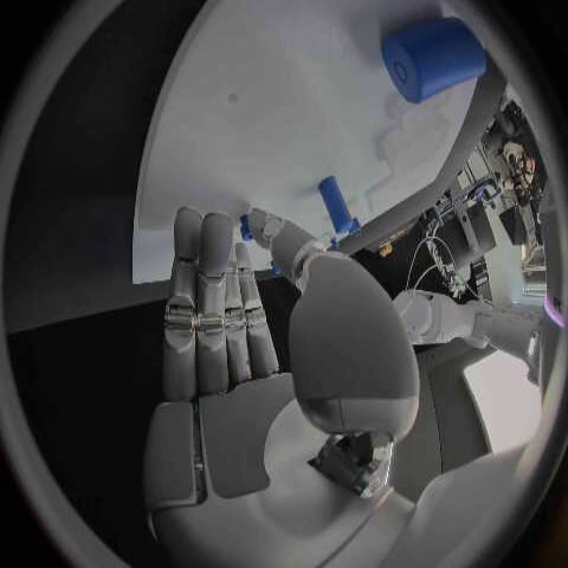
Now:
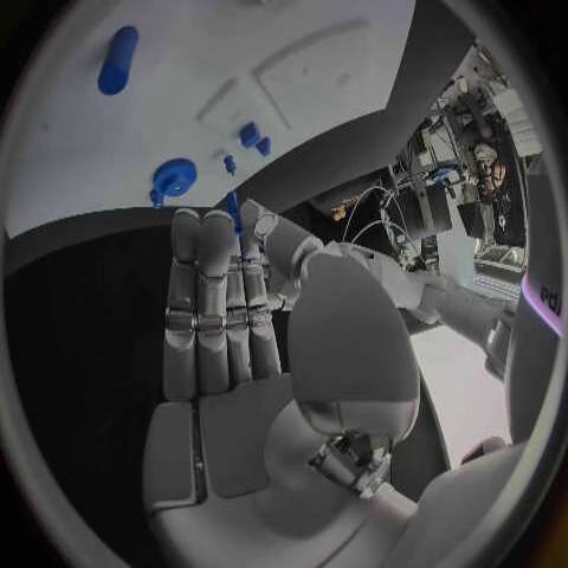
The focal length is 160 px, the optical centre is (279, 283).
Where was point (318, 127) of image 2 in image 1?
[389, 204]
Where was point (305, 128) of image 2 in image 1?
[381, 208]
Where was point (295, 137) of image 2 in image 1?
[372, 214]
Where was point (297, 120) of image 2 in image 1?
[378, 205]
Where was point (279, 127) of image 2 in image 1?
[366, 212]
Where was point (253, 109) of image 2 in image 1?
[357, 207]
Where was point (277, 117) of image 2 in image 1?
[368, 208]
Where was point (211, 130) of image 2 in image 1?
[329, 222]
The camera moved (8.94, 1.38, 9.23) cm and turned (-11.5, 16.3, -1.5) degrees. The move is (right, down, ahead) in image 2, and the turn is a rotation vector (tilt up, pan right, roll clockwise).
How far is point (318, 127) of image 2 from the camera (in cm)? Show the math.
Same point in image 1: (389, 204)
Lens distortion: too large to triangulate
Depth by eye: about 20.1 cm
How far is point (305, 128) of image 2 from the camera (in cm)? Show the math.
Same point in image 1: (381, 208)
Lens distortion: too large to triangulate
Depth by eye: about 19.7 cm
